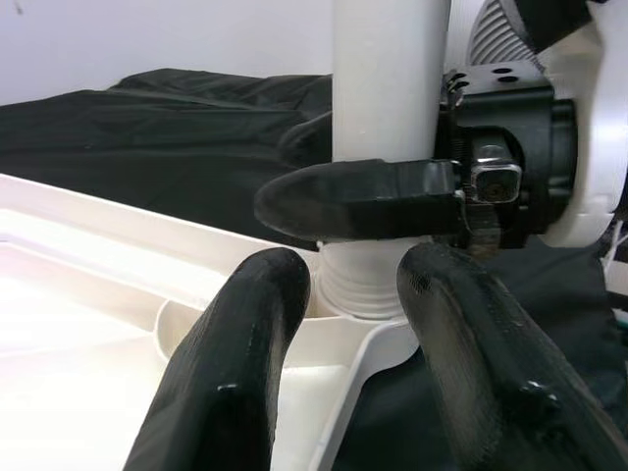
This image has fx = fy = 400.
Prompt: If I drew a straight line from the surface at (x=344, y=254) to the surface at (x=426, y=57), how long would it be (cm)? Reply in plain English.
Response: From the surface at (x=344, y=254) to the surface at (x=426, y=57) it is 7.6 centimeters.

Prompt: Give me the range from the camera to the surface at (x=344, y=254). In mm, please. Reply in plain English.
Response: The surface at (x=344, y=254) appears at a camera distance of 159 millimeters.

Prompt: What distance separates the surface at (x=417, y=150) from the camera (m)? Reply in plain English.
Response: The distance from the camera to the surface at (x=417, y=150) is 0.131 meters.

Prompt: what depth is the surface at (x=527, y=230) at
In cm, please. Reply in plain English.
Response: The surface at (x=527, y=230) is at a depth of 12.8 centimeters.

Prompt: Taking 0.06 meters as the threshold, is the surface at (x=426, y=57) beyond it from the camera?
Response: Yes

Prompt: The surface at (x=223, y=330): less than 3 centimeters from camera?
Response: No

